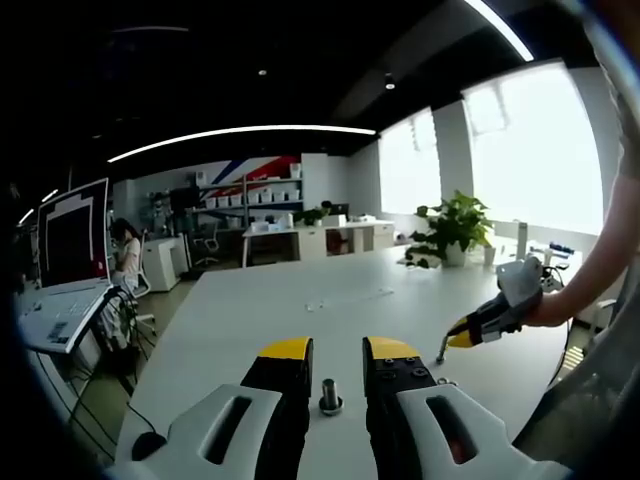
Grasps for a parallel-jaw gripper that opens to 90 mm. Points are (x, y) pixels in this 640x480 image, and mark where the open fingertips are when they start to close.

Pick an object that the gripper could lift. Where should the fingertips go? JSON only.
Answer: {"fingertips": [[314, 406], [344, 386]]}

